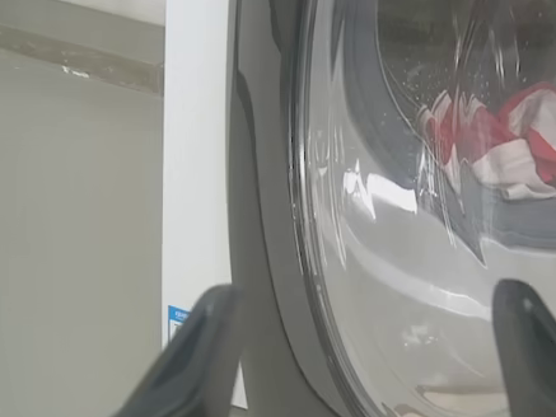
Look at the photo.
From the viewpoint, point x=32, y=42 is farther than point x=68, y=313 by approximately 0.5m.
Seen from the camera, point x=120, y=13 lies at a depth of 1.4m.
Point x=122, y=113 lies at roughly 1.3m from the camera.
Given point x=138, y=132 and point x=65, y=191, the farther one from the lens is point x=138, y=132.
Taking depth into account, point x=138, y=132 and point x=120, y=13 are 0.3m apart.
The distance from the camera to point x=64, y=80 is 1.4m.
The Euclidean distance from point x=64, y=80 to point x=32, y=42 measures 0.1m.
